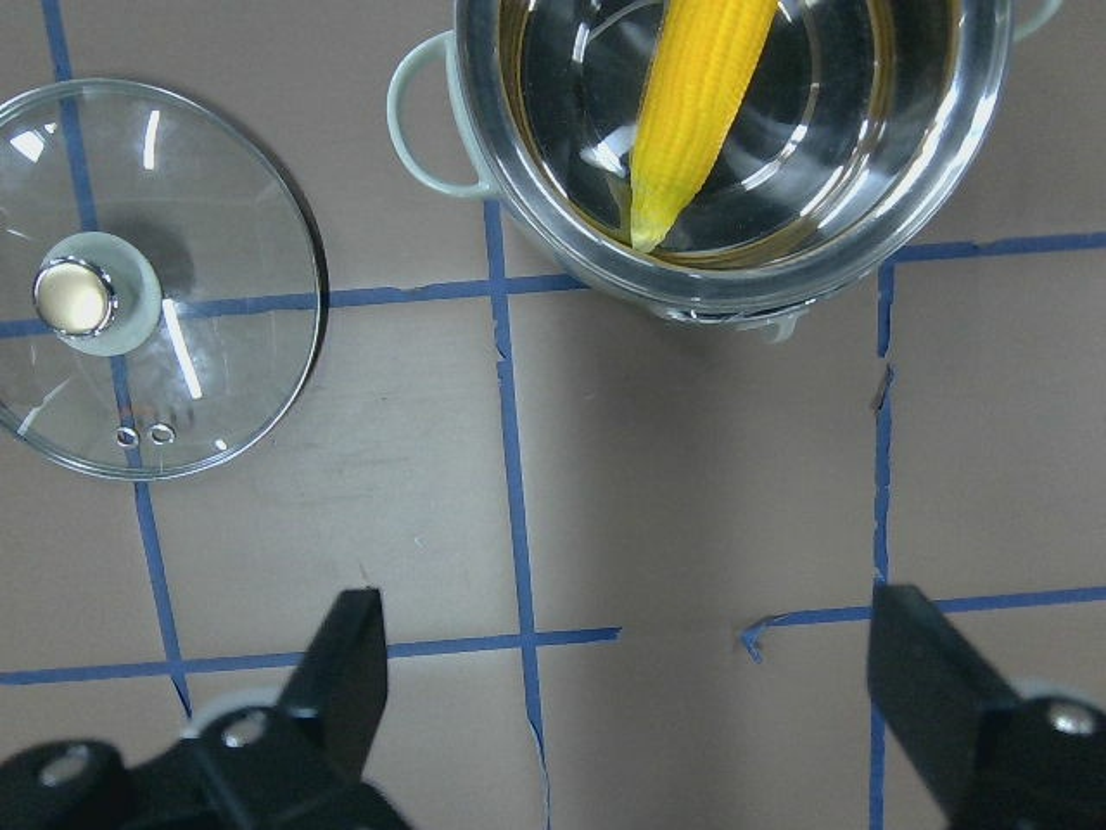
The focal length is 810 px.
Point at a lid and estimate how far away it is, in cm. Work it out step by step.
Location: (147, 279)
Edges: (161, 89), (161, 478)
Apparent size = 478 - 89 = 389 px
True size ≈ 23.2 cm
Distance = focal length · true size / apparent size = 810 · 23.2 / 389 = 48.3 cm
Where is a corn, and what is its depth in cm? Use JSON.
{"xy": [692, 104], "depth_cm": 39.1}
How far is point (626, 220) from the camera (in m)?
0.430
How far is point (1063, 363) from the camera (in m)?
0.509
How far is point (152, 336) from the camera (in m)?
0.491
